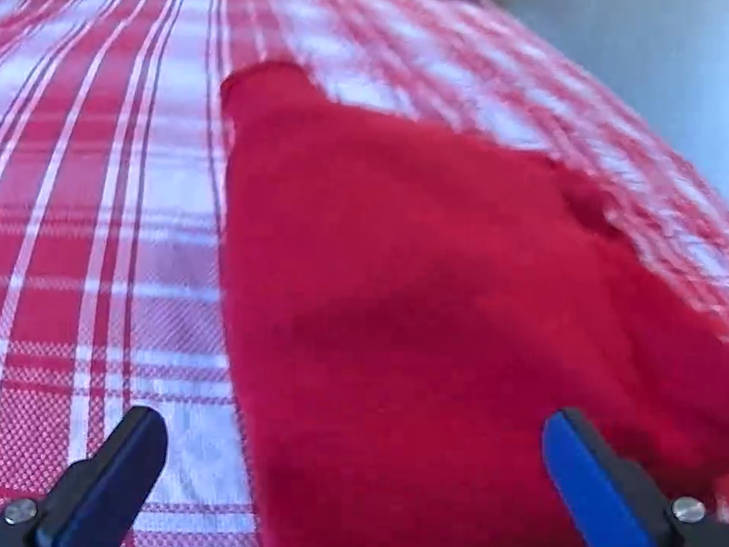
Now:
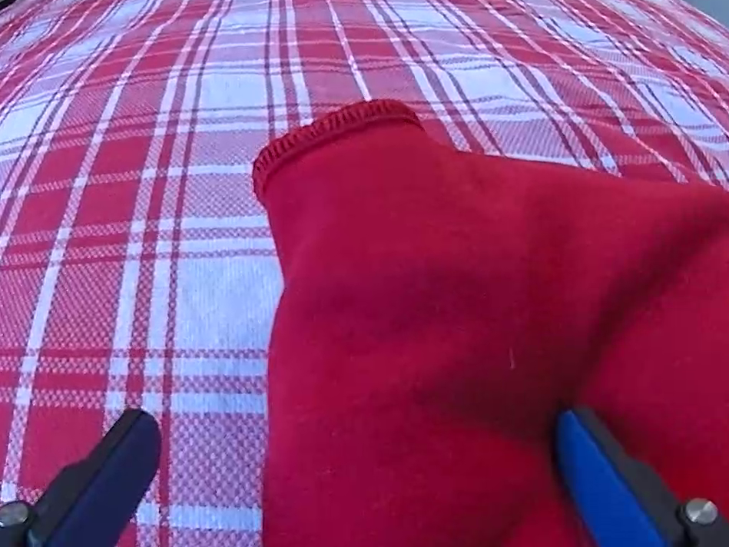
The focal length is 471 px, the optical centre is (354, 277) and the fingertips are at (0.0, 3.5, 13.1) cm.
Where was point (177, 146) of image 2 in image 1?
[138, 132]
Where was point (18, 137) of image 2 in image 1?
[3, 100]
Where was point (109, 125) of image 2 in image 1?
[84, 102]
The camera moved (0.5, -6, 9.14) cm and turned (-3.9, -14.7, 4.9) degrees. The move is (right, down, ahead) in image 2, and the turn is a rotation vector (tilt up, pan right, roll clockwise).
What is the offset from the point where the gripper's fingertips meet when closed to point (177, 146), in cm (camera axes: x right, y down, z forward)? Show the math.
Match in image 1: (138, 132)
Lens distortion: too large to triangulate
Depth by eye ≈ 19.8 cm
Right of the camera ≈ -8.1 cm
Down from the camera ≈ -6.0 cm
Offset = (right, down, depth) - fingertips = (-8.1, -6.0, 19.8) - (0.0, 3.5, 13.1) = (-8.1, -9.5, 6.7) cm
If I closed now, would that point be between the fingertips? no
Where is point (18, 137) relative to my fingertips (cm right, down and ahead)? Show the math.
Match in image 1: (3, 100)
Lens distortion: too large to triangulate
Depth by eye ≈ 21.6 cm
Right of the camera ≈ -19.8 cm
Down from the camera ≈ -8.2 cm
Offset = (right, down, depth) - fingertips = (-19.8, -8.2, 21.6) - (0.0, 3.5, 13.1) = (-19.8, -11.7, 8.5) cm
If I closed now, would that point be between the fingertips? no
